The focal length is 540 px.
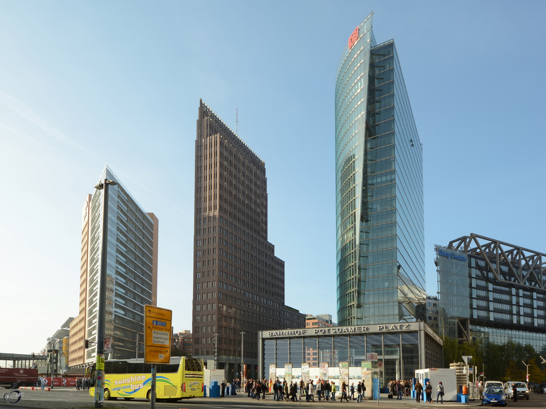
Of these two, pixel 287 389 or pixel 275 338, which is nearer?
pixel 287 389

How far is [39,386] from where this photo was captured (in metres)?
76.6

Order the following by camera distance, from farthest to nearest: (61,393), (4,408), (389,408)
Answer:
(61,393)
(389,408)
(4,408)

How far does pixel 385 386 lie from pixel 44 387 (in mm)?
47607

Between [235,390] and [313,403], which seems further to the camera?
[235,390]

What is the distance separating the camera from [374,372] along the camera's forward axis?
50.7 metres

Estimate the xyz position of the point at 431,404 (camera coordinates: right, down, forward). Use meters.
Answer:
(12.25, 15.49, 41.84)

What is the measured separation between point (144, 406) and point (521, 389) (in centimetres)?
4719

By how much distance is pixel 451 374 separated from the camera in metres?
44.8

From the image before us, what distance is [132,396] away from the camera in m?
41.4

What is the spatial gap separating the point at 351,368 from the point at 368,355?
481cm

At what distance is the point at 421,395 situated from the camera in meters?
48.8

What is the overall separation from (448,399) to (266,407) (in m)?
18.3

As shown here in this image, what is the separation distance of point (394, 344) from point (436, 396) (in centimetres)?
1467

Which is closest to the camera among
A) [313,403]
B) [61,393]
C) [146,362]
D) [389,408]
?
[146,362]

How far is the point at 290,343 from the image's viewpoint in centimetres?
6719

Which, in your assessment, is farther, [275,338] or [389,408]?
[275,338]

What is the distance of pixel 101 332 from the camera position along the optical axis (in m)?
29.1

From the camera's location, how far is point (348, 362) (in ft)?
176

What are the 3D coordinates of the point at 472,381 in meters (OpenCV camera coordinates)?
(22.73, 20.24, 61.53)

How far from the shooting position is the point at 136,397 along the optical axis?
42.3 m

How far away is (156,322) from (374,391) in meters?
35.0

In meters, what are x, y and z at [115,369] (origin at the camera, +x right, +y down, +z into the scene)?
(-12.50, 13.08, 42.81)
